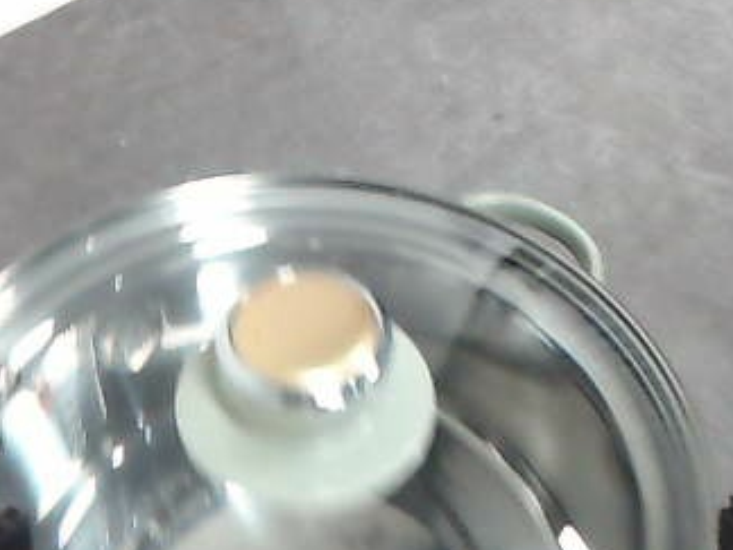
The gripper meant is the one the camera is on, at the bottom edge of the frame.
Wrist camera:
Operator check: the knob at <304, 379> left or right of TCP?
left
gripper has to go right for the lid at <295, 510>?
nope
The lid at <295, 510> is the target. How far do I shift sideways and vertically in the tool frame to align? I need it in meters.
0.021 meters left, 0.063 meters down
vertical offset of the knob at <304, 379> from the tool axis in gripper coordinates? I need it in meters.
0.028 meters down
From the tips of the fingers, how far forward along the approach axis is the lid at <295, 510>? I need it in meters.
approx. 0.114 meters
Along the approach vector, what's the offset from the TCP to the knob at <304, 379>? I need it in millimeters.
approx. 118 millimeters
